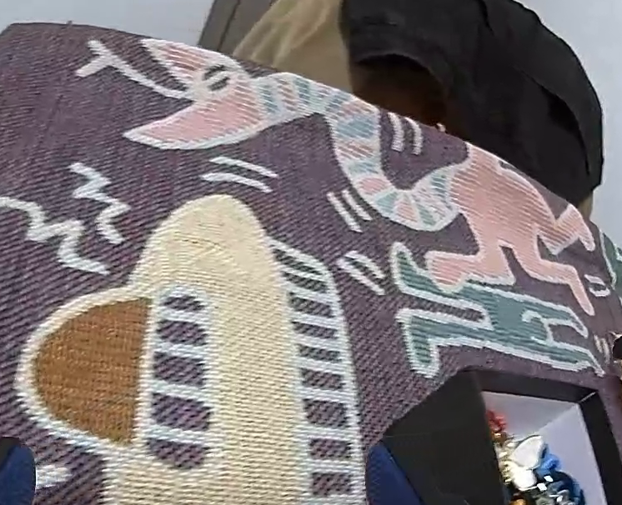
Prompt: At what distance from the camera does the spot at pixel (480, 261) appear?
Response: 37.5 cm

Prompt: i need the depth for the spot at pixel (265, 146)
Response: 33.4 cm

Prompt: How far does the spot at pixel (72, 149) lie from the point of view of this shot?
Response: 24.6 cm

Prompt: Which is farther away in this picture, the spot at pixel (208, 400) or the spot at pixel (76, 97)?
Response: the spot at pixel (76, 97)

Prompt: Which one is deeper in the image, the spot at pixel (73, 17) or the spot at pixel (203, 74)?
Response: the spot at pixel (73, 17)

